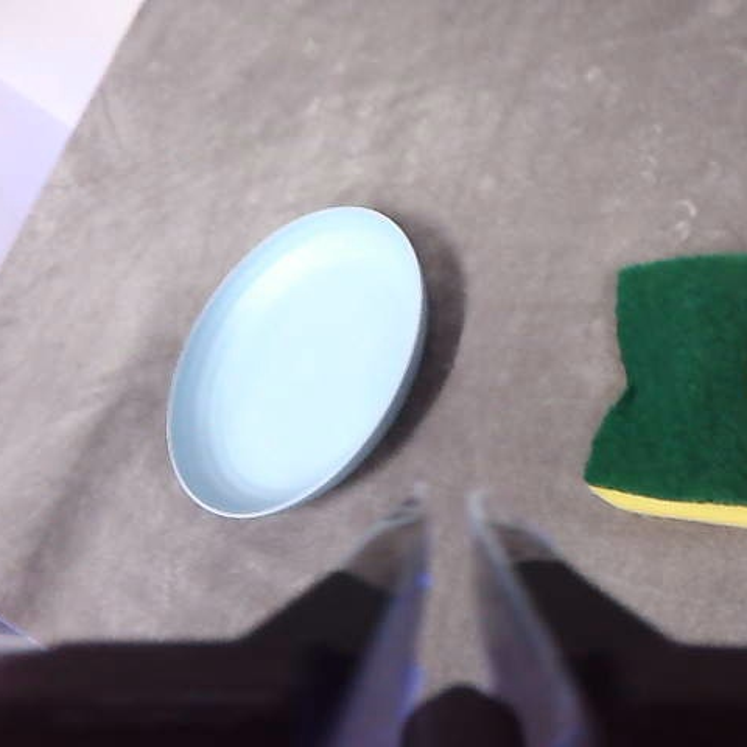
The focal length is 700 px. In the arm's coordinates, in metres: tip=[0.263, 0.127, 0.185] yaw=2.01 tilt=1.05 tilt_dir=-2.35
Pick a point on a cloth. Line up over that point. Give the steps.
Cloth: pixel (548, 147)
Spot straight below the gripper: (685, 666)
Error right in the image ~ -0.023 m
Error up in the image ~ 0.276 m
Image right, in the arm's axes = (cos(yaw), sin(yaw)) = (cos(2.01), sin(2.01)) = (-0.425, 0.905)
Image up, in the arm's axes = (-sin(yaw), cos(yaw)) = (-0.905, -0.425)
Move = error right * image right + error up * image up = -0.023 * (-0.425, 0.905) + 0.276 * (-0.905, -0.425) = (-0.240, -0.138) m
Goal = tip + move = (0.263, 0.127) + (-0.240, -0.138) = (0.023, -0.011) m
Distance to move = sqrt((-0.240)**2 + (-0.138)**2) = 0.277 m
Lined up already (within 0.02 m)? 0.277 >= 0.02, so no
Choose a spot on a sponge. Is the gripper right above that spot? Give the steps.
Sponge: pixel (682, 450)
Spot straight below the gripper: (685, 666)
Error right in the image ~ 0.022 m
Error up in the image ~ 0.065 m
Image right, in the arm's axes = (cos(yaw), sin(yaw)) = (cos(2.01), sin(2.01)) = (-0.425, 0.905)
Image up, in the arm's axes = (-sin(yaw), cos(yaw)) = (-0.905, -0.425)
Move = error right * image right + error up * image up = 0.022 * (-0.425, 0.905) + 0.065 * (-0.905, -0.425) = (-0.068, -0.008) m
Goal = tip + move = (0.263, 0.127) + (-0.068, -0.008) = (0.195, 0.119) m
Distance to move = sqrt((-0.068)**2 + (-0.008)**2) = 0.068 m
Lined up (within 0.02 m)? 0.068 >= 0.02, so no
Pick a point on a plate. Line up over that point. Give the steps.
Plate: pixel (302, 354)
Spot straight below the gripper: (685, 666)
Error right in the image ~ -0.199 m
Error up in the image ~ 0.197 m
Image right, in the arm's axes = (cos(yaw), sin(yaw)) = (cos(2.01), sin(2.01)) = (-0.425, 0.905)
Image up, in the arm's axes = (-sin(yaw), cos(yaw)) = (-0.905, -0.425)
Move = error right * image right + error up * image up = -0.199 * (-0.425, 0.905) + 0.197 * (-0.905, -0.425) = (-0.094, -0.264) m
Goal = tip + move = (0.263, 0.127) + (-0.094, -0.264) = (0.169, -0.137) m
Distance to move = sqrt((-0.094)**2 + (-0.264)**2) = 0.280 m
Lined up already (within 0.02 m)? 0.280 >= 0.02, so no
